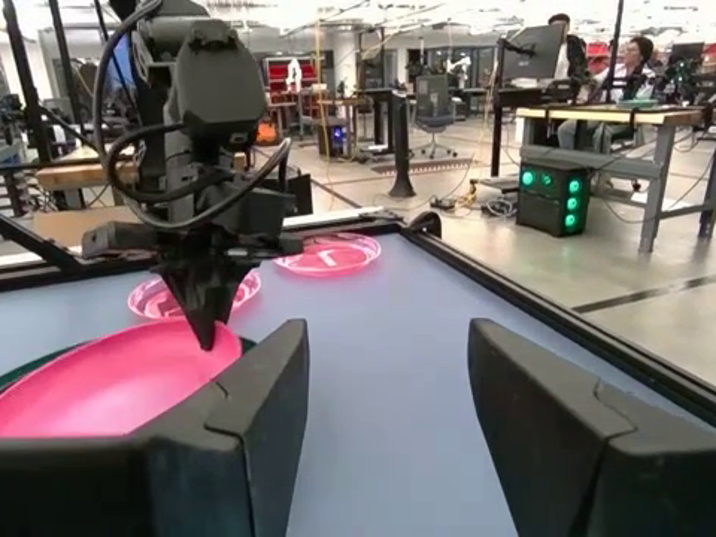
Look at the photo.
Query: Tell me the depth offset from the spot at column 487, row 342 to the spot at column 700, row 252.
1: 1.368 metres
2: 2.818 metres
Result: 2: 2.818 metres
Query: Tell me the depth offset from the pink plate near column 102, row 379 to the spot at column 528, row 172.
1: 3.136 metres
2: 6.586 metres
3: 4.544 metres
Result: 1: 3.136 metres
Query: Tell me the depth offset from the spot at column 503, row 373 to the spot at column 513, row 88.
1: 5.559 metres
2: 3.443 metres
3: 8.974 metres
4: 2.133 metres
Result: 2: 3.443 metres
